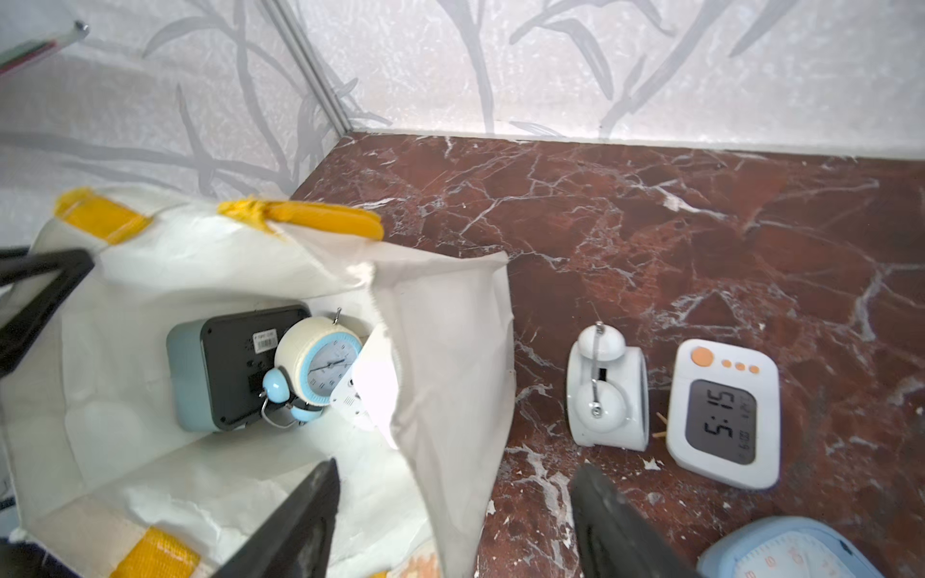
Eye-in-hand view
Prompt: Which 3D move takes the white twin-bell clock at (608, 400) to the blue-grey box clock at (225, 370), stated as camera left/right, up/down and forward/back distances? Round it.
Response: left by 0.31 m / up by 0.00 m / forward by 0.07 m

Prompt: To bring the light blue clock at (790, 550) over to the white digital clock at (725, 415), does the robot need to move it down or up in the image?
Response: up

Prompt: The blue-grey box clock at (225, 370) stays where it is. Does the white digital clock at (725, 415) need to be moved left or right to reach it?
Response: left

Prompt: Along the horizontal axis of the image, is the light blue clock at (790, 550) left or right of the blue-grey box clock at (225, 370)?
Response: right

